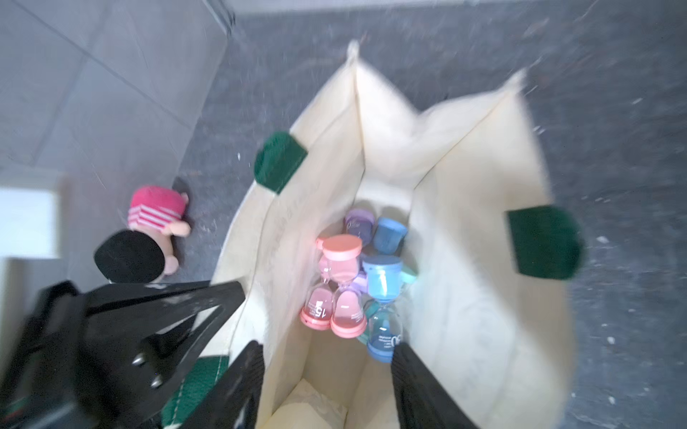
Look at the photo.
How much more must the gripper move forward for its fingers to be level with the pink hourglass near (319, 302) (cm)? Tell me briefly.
I'd say 14.6 cm.
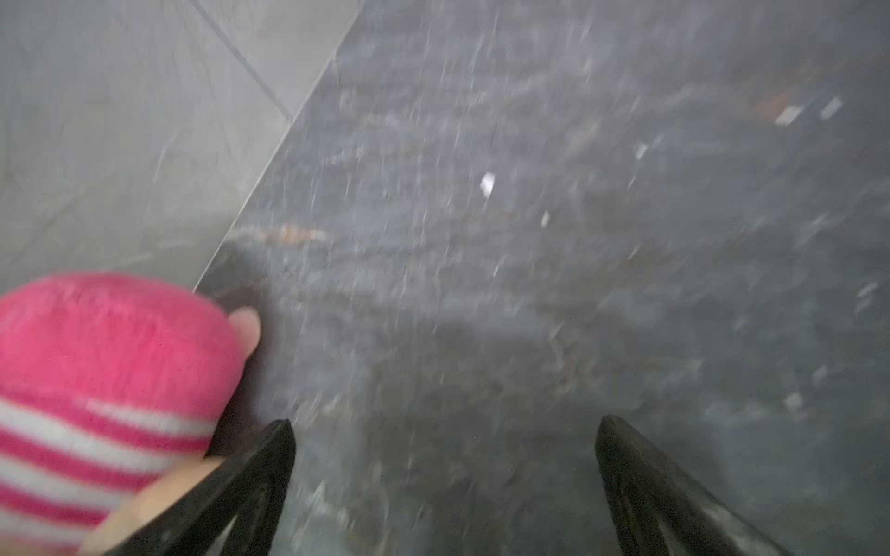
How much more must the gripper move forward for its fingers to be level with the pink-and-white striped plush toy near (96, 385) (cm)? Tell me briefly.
I'd say 1.9 cm.
